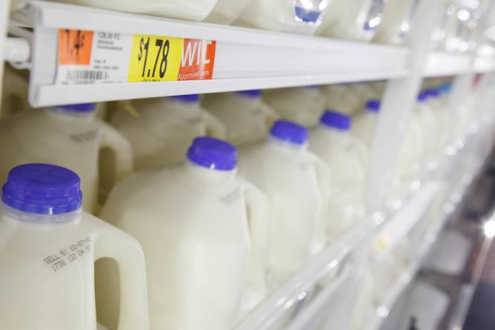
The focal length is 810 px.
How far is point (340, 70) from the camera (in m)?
1.042
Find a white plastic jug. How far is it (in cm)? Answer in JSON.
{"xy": [196, 236], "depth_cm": 88.4}
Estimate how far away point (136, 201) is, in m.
0.905
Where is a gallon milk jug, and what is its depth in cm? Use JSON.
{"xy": [288, 195], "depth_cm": 110.5}
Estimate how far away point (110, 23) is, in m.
0.665
